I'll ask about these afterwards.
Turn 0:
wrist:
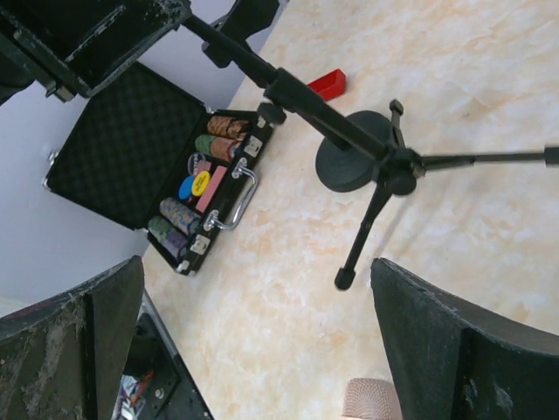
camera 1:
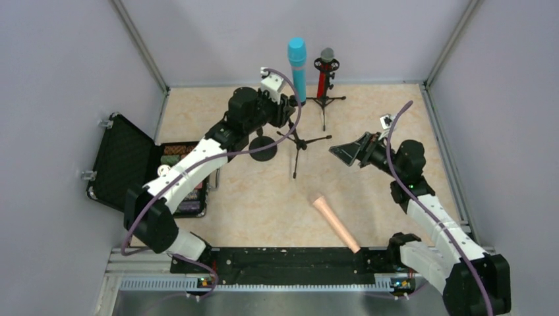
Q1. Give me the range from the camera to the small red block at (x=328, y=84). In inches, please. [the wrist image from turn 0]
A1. 21.8

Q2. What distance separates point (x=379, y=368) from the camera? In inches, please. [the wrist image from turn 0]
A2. 13.3

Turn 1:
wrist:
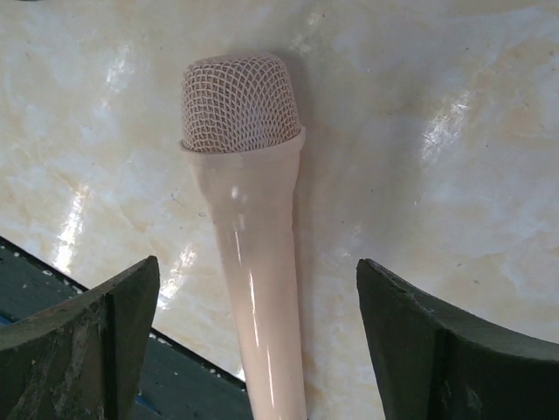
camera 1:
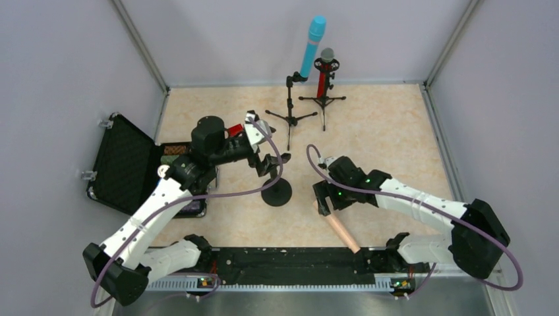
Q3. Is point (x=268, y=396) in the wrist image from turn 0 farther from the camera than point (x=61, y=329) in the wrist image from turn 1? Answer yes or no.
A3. yes

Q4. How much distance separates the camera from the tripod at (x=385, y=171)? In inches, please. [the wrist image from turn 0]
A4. 12.1

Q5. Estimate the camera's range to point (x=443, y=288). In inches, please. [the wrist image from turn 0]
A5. 13.0

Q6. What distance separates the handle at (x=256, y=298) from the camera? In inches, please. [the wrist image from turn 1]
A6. 6.8

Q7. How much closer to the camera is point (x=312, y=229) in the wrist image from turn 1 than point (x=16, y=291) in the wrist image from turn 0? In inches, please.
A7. 22.2

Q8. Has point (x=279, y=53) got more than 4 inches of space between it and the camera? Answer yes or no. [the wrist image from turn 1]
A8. yes

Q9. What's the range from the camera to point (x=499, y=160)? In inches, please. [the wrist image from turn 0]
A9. 13.0

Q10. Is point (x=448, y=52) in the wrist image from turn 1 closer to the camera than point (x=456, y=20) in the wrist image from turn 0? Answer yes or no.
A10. yes

